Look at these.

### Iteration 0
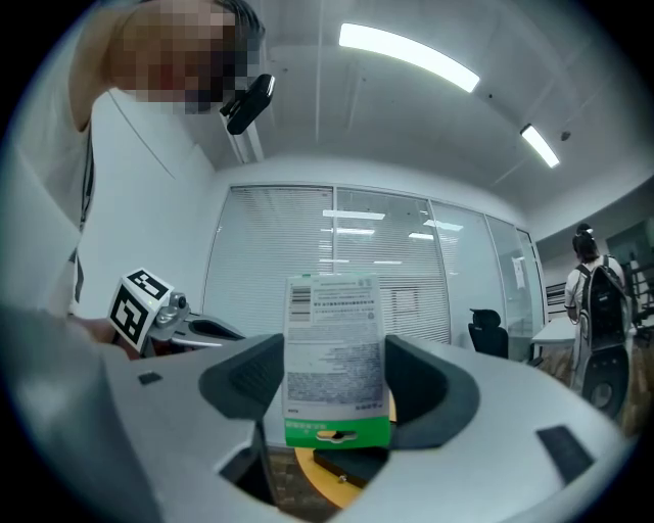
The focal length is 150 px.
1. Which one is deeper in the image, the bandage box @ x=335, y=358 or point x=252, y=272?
point x=252, y=272

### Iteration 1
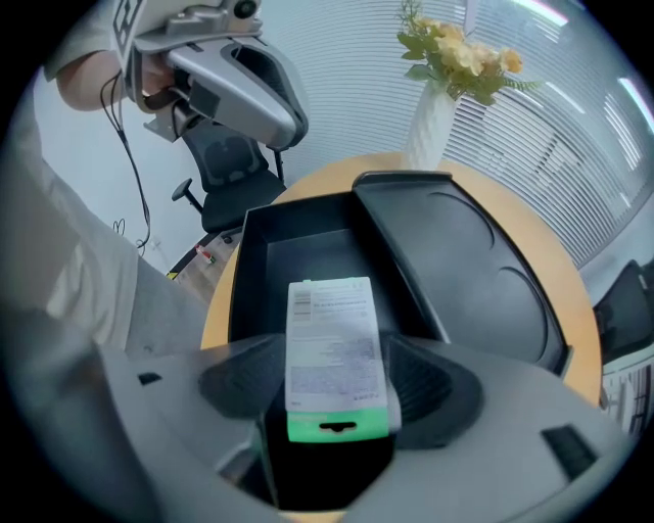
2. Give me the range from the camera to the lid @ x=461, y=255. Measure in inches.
4.0
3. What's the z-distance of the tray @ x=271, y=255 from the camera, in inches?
6.9
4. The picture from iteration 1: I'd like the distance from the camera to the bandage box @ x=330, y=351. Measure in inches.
3.7
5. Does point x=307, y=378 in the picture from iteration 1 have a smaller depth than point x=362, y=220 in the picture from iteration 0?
Yep.
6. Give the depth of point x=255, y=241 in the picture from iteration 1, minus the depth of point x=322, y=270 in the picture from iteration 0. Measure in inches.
-41.9
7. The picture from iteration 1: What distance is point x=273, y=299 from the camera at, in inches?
5.8
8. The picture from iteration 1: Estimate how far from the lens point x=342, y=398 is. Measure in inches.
3.1
